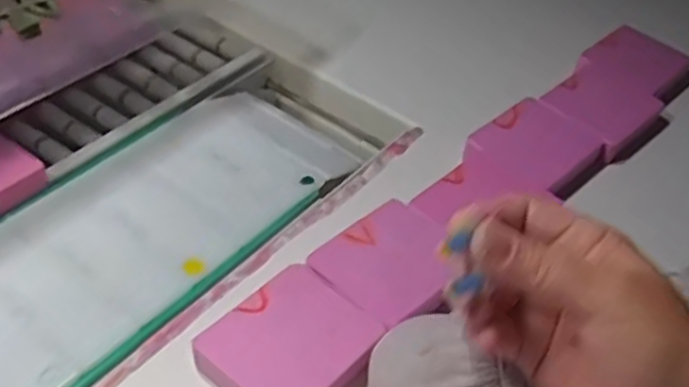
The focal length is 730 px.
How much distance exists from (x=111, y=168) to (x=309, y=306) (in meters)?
0.17

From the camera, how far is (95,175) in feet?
1.53

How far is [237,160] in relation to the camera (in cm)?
48.1

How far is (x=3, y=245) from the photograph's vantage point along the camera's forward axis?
0.42m

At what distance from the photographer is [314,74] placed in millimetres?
585

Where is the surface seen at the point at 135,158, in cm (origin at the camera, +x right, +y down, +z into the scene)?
(-13.2, -2.1, 48.0)

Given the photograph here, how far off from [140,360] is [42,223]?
11.0 cm

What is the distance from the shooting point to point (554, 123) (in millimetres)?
526

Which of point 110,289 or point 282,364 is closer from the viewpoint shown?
point 282,364

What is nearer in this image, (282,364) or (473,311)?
(473,311)

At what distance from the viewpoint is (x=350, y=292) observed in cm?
39.9

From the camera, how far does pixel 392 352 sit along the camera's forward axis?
0.33 m

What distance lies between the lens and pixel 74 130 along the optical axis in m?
0.51

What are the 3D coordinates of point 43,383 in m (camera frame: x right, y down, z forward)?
(-0.145, 0.093, 0.357)

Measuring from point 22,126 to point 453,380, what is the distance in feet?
1.13

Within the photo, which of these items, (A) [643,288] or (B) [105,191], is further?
(B) [105,191]

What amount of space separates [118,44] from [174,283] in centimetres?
24.1

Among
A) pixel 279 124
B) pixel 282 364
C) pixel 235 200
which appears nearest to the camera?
pixel 282 364

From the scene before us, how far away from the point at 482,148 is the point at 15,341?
1.003 ft

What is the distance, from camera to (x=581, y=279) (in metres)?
0.27

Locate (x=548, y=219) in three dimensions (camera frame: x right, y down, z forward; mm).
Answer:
(85, 11, 297)

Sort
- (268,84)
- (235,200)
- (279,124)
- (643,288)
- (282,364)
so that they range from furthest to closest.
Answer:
(268,84) → (279,124) → (235,200) → (282,364) → (643,288)

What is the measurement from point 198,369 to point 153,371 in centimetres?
2.4
